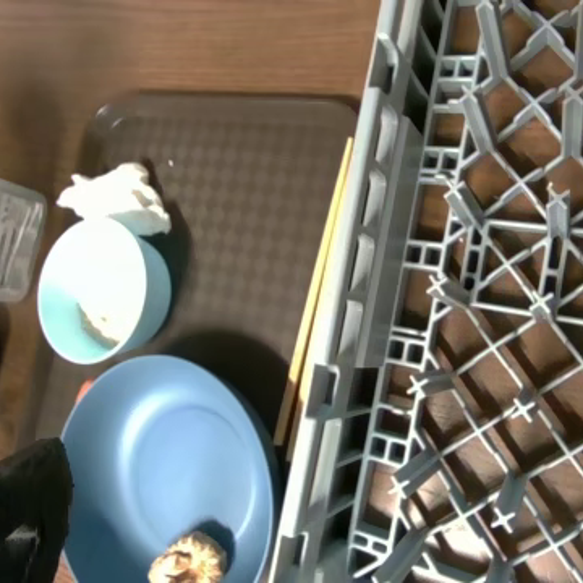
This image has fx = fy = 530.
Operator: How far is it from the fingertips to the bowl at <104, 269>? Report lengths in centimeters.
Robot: approx. 42.3 cm
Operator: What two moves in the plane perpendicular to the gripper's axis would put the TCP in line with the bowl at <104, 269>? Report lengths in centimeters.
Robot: left by 21.1 cm; down by 10.5 cm
